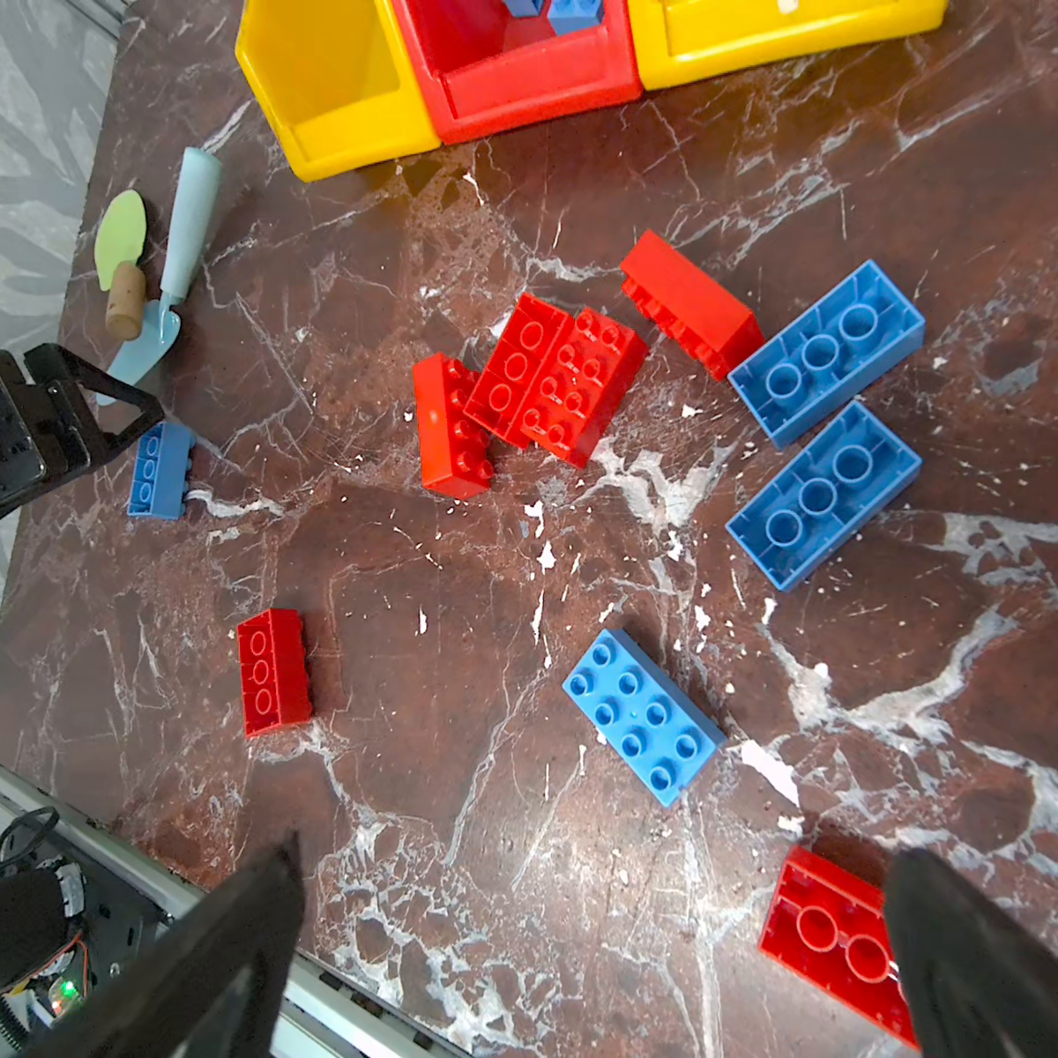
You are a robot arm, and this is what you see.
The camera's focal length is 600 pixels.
Operator: How much is the width of the blue brick at column 857, row 332?
Robot: 37 millimetres
Operator: Hey, which is nearer the camera, the red bin or the toy trowel at column 198, row 174?
Robot: the red bin
Operator: What's the depth to the blue brick at column 857, row 332?
Robot: 233 millimetres
